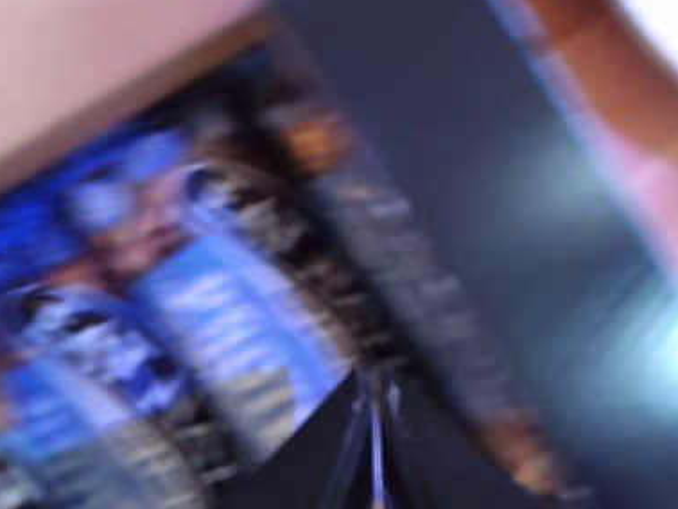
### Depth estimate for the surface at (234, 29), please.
14.0 centimeters

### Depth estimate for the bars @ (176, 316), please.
16.3 centimeters

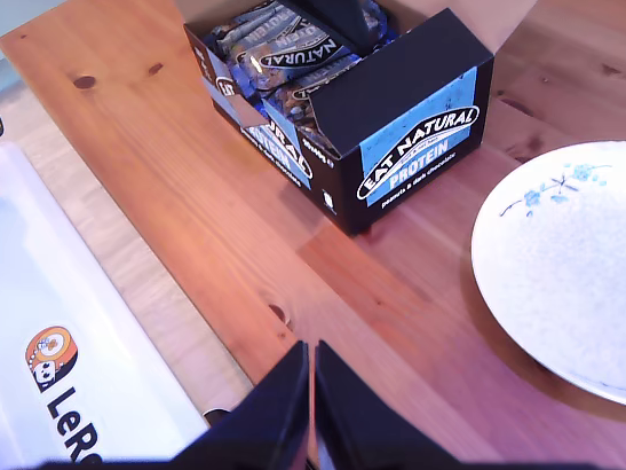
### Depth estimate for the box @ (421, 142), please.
38.0 centimeters

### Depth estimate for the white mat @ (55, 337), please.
39.0 centimeters

